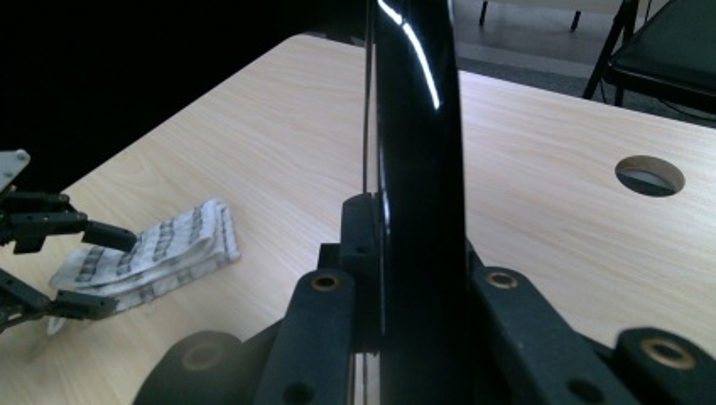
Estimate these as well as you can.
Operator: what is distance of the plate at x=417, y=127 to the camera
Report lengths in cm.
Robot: 6.7cm
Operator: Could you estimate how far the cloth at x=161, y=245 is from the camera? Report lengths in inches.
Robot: 13.3in
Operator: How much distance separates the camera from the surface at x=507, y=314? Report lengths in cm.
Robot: 6.5cm
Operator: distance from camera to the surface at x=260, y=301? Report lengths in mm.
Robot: 310mm
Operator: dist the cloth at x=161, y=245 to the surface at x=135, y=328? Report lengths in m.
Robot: 0.073m
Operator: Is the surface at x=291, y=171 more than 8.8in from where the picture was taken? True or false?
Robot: true
